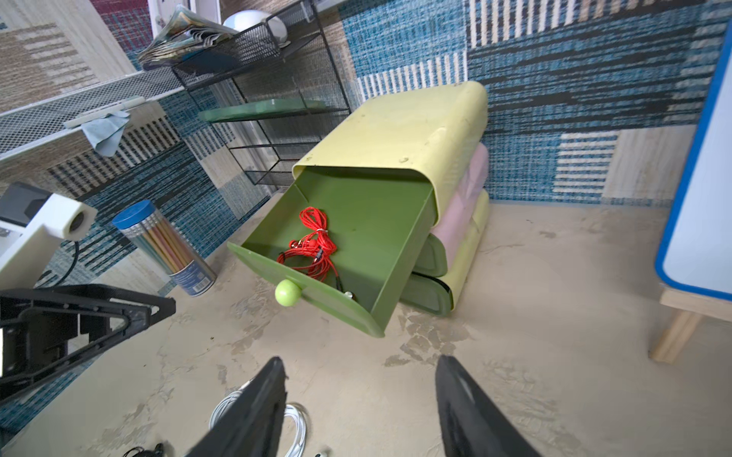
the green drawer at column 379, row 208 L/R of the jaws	right
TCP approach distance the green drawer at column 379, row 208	243 millimetres
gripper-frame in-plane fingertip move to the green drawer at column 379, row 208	right by 21 millimetres / down by 40 millimetres
